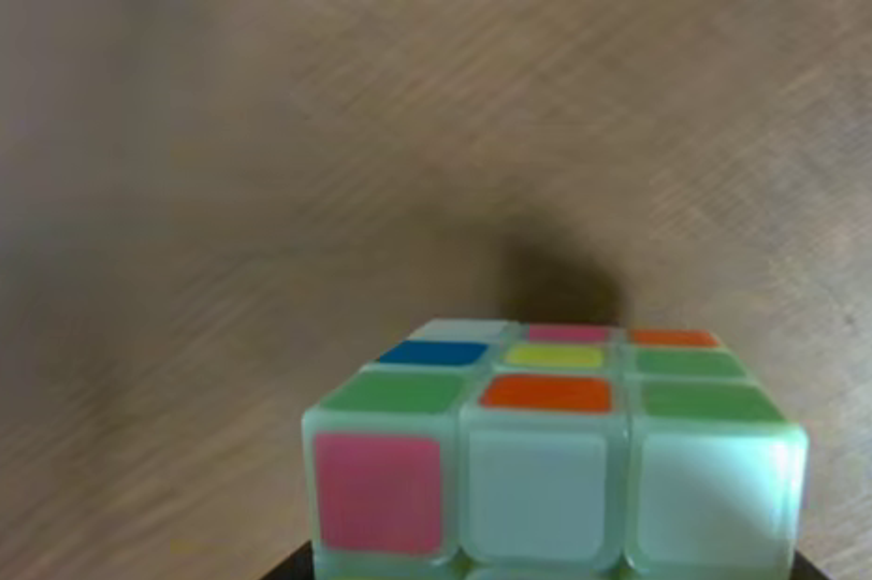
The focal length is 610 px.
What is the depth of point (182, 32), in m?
0.14
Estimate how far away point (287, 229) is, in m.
0.14
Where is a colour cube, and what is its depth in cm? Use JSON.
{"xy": [556, 464], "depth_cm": 6.7}
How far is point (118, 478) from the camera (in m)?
0.17
